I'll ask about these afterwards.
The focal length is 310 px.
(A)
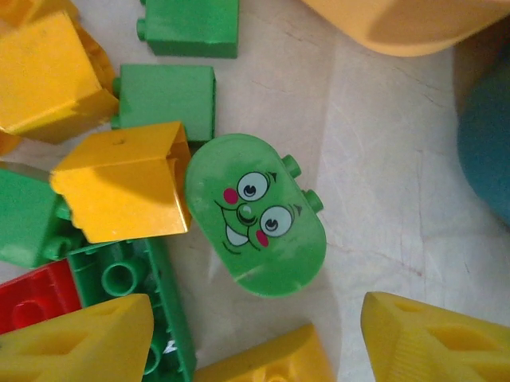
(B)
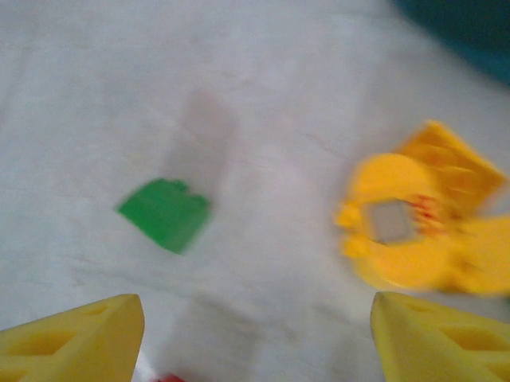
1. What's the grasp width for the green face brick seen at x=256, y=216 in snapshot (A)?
From the image, the width of the green face brick seen at x=256, y=216 in snapshot (A) is estimated at 0.038 metres.
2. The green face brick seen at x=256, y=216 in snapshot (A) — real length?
From one end to the other, the green face brick seen at x=256, y=216 in snapshot (A) is roughly 0.062 metres.
